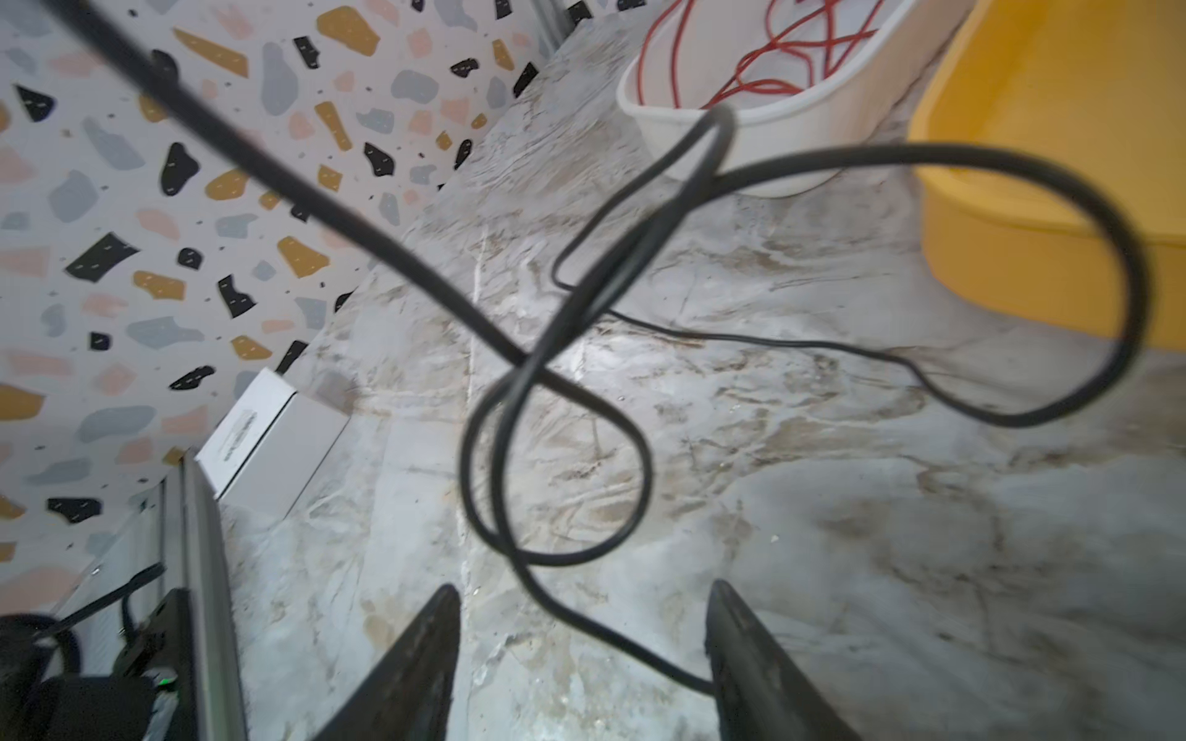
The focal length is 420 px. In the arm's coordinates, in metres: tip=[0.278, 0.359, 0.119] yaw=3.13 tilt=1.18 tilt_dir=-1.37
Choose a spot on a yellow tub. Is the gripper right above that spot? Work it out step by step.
Yellow tub: pixel (1060, 78)
Going straight down, the gripper lands at: (697, 650)
Gap right in the image: about 0.222 m
Gap up in the image: about 0.209 m
Image right, in the arm's axes = (cos(yaw), sin(yaw)) = (cos(3.13), sin(3.13)) = (-1.000, 0.012)
Image up, in the arm's axes = (-sin(yaw), cos(yaw)) = (-0.012, -1.000)
Move = gap right * image right + gap up * image up = 0.222 * (-1.000, 0.012) + 0.209 * (-0.012, -1.000) = (-0.225, -0.206) m
Target = tip + move = (0.278, 0.359) + (-0.225, -0.206) = (0.053, 0.153) m
Distance to move = sqrt((-0.225)^2 + (-0.206)^2) = 0.305 m
Lined up (within 0.02 m)? 0.305 >= 0.02, so no
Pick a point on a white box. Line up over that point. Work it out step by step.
White box: pixel (269, 443)
Going straight down, the gripper lands at: (697, 650)
Gap right in the image: about -0.300 m
Gap up in the image: about 0.141 m
Image right, in the arm's axes = (cos(yaw), sin(yaw)) = (cos(3.13), sin(3.13)) = (-1.000, 0.012)
Image up, in the arm's axes = (-sin(yaw), cos(yaw)) = (-0.012, -1.000)
Move = gap right * image right + gap up * image up = -0.300 * (-1.000, 0.012) + 0.141 * (-0.012, -1.000) = (0.298, -0.145) m
Target = tip + move = (0.278, 0.359) + (0.298, -0.145) = (0.576, 0.214) m
Distance to move = sqrt(0.298^2 + (-0.145)^2) = 0.331 m
Already lined up (within 0.02 m)? 0.331 >= 0.02, so no
